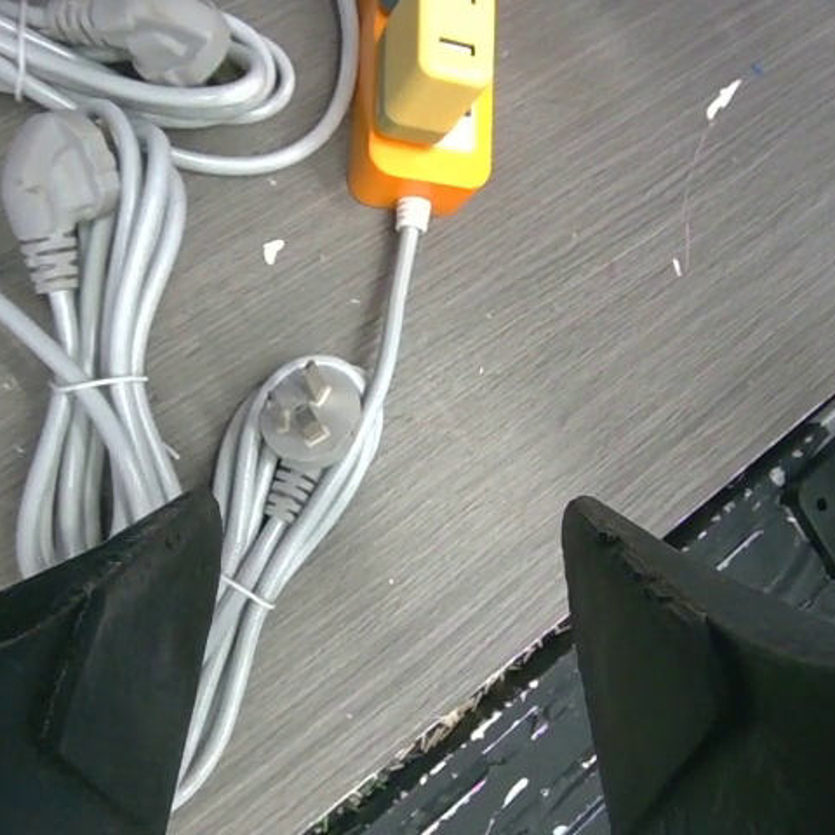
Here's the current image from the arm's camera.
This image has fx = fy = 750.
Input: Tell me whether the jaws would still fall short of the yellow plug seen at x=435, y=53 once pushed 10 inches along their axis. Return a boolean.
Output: False
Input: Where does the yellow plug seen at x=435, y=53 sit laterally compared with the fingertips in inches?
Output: Right by 0.5 inches
